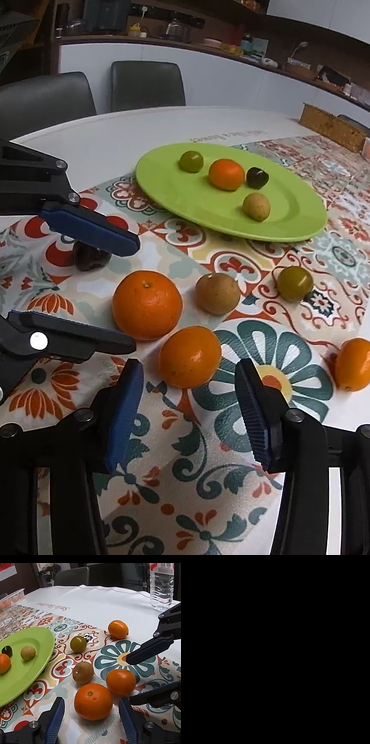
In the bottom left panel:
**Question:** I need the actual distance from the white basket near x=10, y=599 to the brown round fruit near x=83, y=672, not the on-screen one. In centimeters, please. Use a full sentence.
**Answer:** As the crow flies, the white basket near x=10, y=599 to the brown round fruit near x=83, y=672 is 94.4 centimetres.

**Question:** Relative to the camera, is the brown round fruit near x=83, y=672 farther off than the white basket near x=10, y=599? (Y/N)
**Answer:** N

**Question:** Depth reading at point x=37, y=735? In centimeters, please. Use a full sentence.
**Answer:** Measured from the camera, point x=37, y=735 is 6.5 centimetres away.

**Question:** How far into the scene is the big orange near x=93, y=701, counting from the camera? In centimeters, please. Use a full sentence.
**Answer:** In camera coordinates, the big orange near x=93, y=701 has a depth of 11.5 centimetres.

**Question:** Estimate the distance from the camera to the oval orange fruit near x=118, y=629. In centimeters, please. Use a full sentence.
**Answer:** The depth of the oval orange fruit near x=118, y=629 is 21.7 centimetres.

